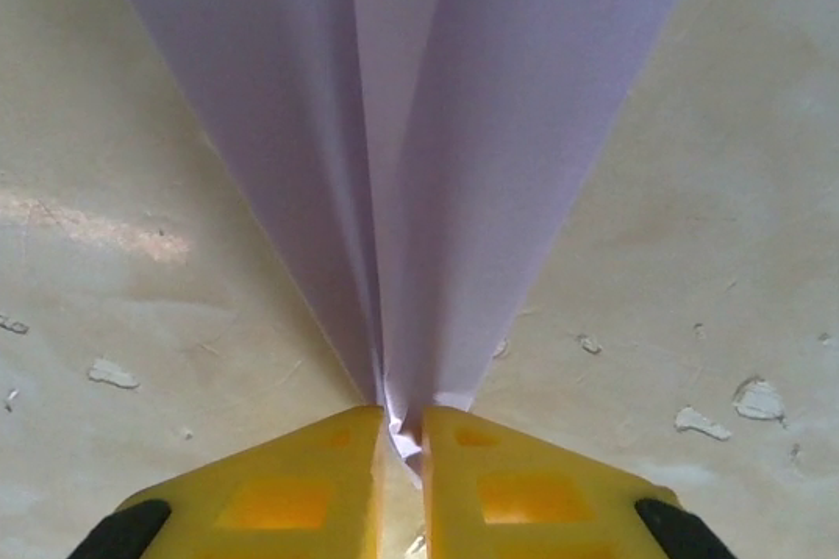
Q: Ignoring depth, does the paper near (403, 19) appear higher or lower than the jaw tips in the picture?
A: higher
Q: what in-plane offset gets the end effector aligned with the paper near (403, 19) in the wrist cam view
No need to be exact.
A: 0 mm to the left and 60 mm up
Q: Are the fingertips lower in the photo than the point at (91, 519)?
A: no
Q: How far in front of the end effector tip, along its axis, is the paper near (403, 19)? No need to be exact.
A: 11 mm
